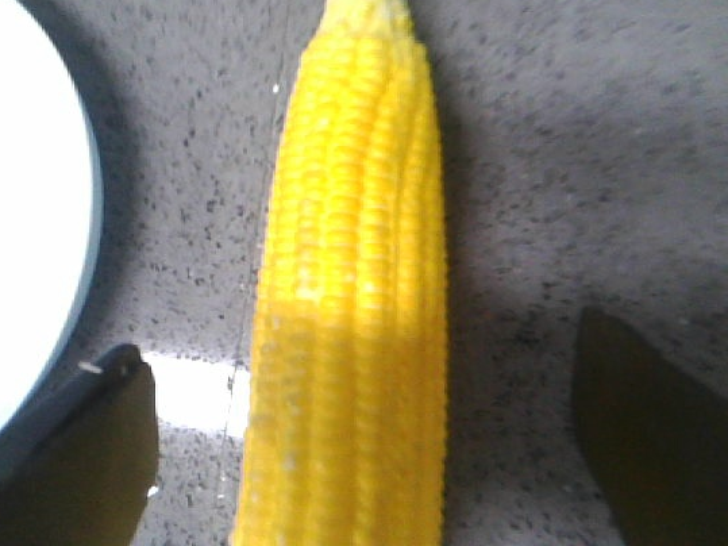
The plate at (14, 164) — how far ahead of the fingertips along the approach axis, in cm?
11 cm
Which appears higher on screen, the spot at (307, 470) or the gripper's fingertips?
the gripper's fingertips
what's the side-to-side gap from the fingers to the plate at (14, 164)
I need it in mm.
left: 113 mm
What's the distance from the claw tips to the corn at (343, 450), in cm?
3 cm
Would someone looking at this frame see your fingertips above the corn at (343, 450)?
yes
